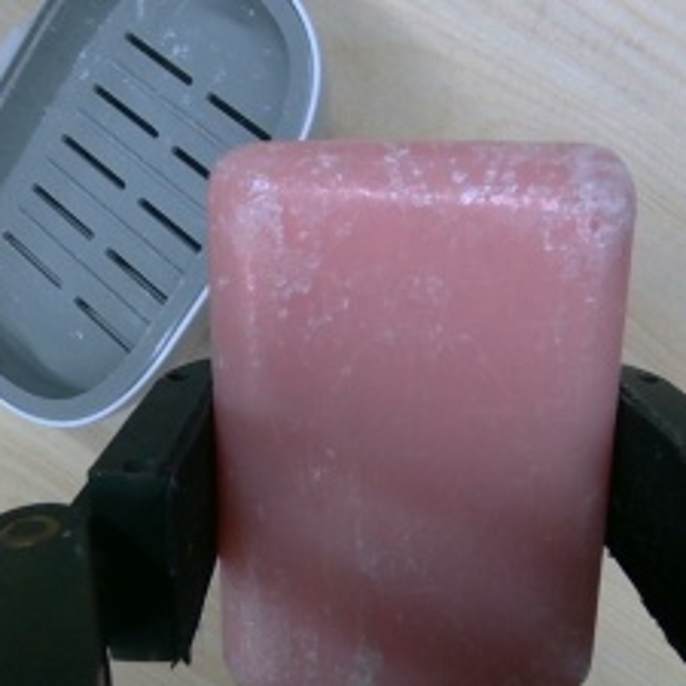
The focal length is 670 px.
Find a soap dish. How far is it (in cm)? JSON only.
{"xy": [80, 99], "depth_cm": 18.3}
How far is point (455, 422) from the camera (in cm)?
8.1
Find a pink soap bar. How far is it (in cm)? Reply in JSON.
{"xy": [422, 263], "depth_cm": 7.7}
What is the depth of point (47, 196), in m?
0.187
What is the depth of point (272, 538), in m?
0.085
